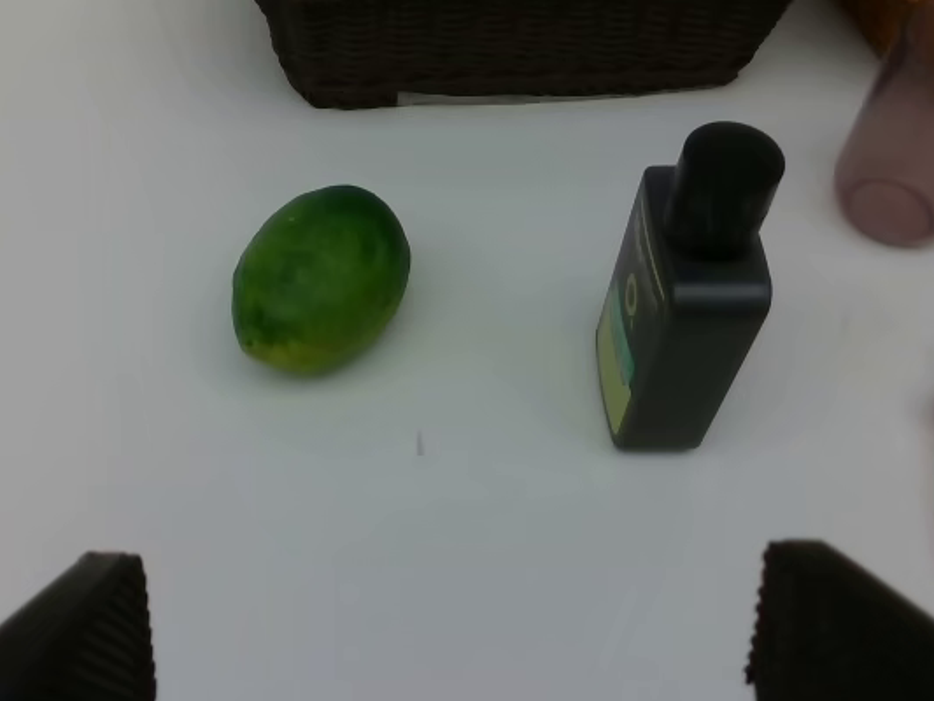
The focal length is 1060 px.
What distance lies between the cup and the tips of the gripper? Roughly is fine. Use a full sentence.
Measured from the fingertips, the cup is 403 millimetres away.
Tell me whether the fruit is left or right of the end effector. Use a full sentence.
To line up with the fruit, the gripper must shift left.
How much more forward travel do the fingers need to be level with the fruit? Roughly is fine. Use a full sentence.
Along where the gripper points, the separation between its tips and the fruit is 265 millimetres.
